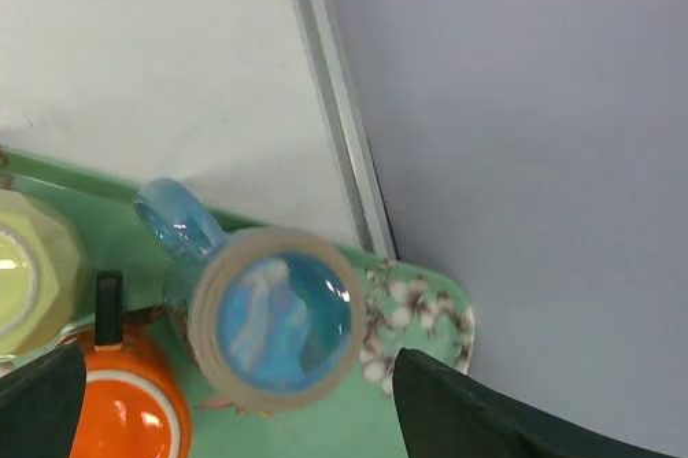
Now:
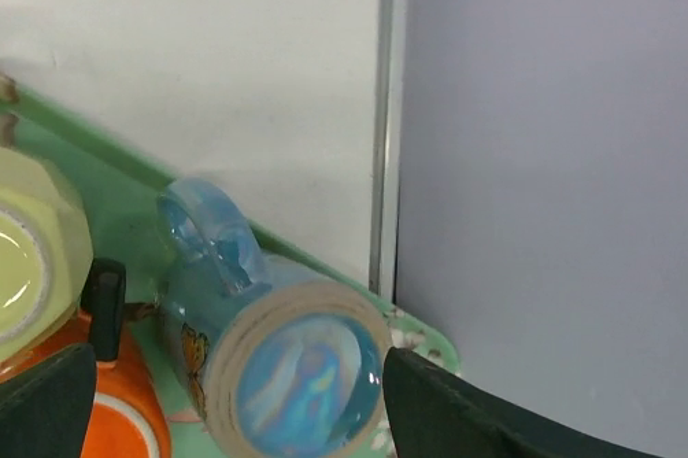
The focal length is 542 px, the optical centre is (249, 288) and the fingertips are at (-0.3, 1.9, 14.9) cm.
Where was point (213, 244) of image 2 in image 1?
[180, 227]
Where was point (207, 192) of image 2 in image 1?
[161, 184]
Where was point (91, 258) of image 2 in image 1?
[79, 261]
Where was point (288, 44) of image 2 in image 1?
[222, 56]
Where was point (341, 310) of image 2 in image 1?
[292, 248]
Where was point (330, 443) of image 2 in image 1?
[319, 368]
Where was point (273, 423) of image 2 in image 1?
[260, 360]
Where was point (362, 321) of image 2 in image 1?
[314, 255]
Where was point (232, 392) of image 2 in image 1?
[212, 339]
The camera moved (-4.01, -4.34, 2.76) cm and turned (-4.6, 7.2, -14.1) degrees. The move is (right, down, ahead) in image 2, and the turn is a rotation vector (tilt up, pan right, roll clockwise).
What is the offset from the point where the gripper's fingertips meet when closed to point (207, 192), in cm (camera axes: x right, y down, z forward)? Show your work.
In image 1: (161, 184)
Lens distortion: small
Corrected for the turn = (161, 184) rotated by (4.6, -7.2, 14.1) degrees = (123, 107)
Shift in y = 107 - 192 = -85 px
Pixels from centre = 107 - 288 = -181 px
Depth = (focal length × move down - pixels from centre × move ahead) / shift = (542 × (-4.34) - (-181) × 2.76) / (-85) = (-2352.28 - (-499.56)) / (-85) = -1852.72 / (-85) = 21.8 cm
Right of the camera = (x - centre x) × depth / focal length = (207 - 249) × 21.8 / 542 = -1.7 cm
Down from the camera = (y - centre y) × depth / focal length = (192 - 288) × 21.8 / 542 = -3.9 cm
From the fingertips = (right, down, depth) - fingertips = (-1.7, -3.9, 21.8) - (-0.3, 1.9, 14.9) = (-1.4, -5.8, 6.9) cm
Between the fingers? no
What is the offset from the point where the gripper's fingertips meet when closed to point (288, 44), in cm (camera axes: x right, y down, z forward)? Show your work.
In image 1: (222, 56)
Lens distortion: small
Corrected for the turn = (222, 56) rotated by (4.6, -7.2, 14.1) degrees = (217, -7)
Shift in x = 217 - 288 = -71 px
Pixels from centre = 217 - 249 = -32 px
Depth = (focal length × move right - pixels from centre × move ahead) / shift = (542 × (-4.01) - (-32) × 2.76) / (-71) = (-2173.42 - (-88.32)) / (-71) = -2085.1 / (-71) = 29.4 cm
Right of the camera = (x - centre x) × depth / focal length = (288 - 249) × 29.4 / 542 = 2.1 cm
Down from the camera = (y - centre y) × depth / focal length = (44 - 288) × 29.4 / 542 = -13.2 cm
From the fingertips = (right, down, depth) - fingertips = (2.1, -13.2, 29.4) - (-0.3, 1.9, 14.9) = (2.4, -15.1, 14.5) cm
Between the fingers? no
